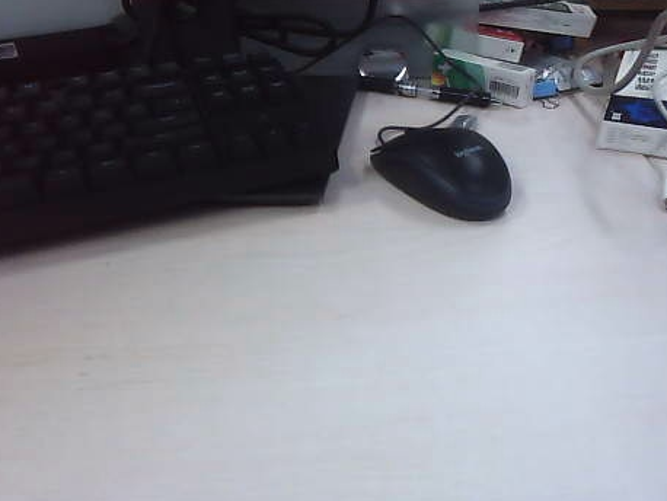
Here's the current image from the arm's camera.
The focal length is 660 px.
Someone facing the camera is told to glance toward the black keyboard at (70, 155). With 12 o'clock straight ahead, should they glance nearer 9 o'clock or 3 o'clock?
3 o'clock
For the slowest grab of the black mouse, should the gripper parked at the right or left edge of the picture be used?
left
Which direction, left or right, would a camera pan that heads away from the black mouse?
left
